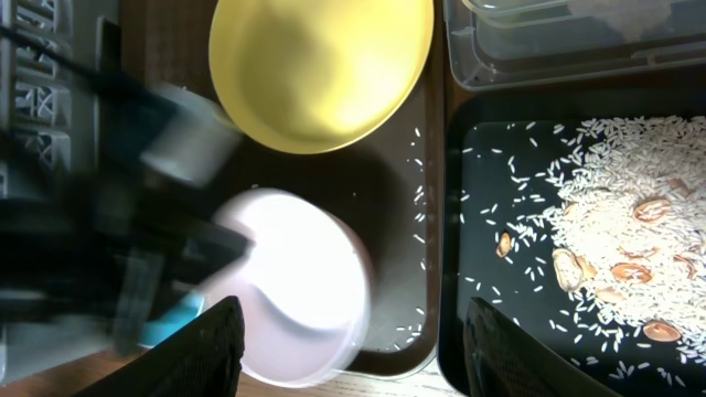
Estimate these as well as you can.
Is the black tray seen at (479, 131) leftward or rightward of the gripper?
right

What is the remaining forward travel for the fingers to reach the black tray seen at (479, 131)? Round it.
18 cm

